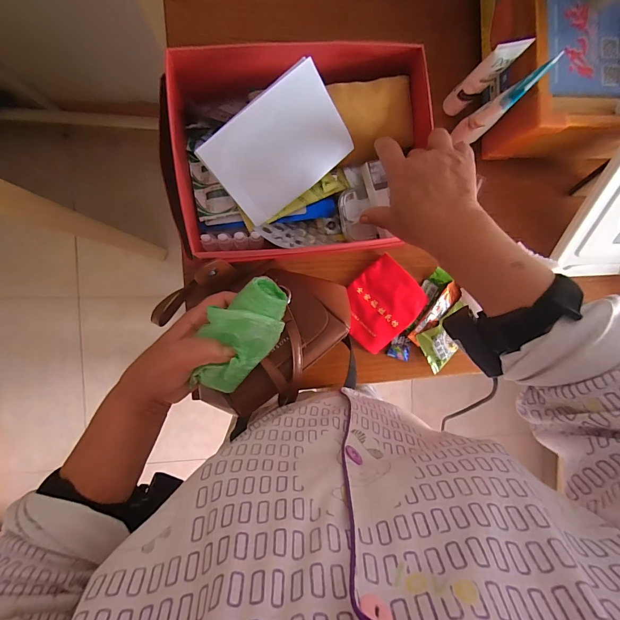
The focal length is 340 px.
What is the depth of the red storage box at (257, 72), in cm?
39.2
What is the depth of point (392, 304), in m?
0.475
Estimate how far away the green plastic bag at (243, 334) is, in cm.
31.8
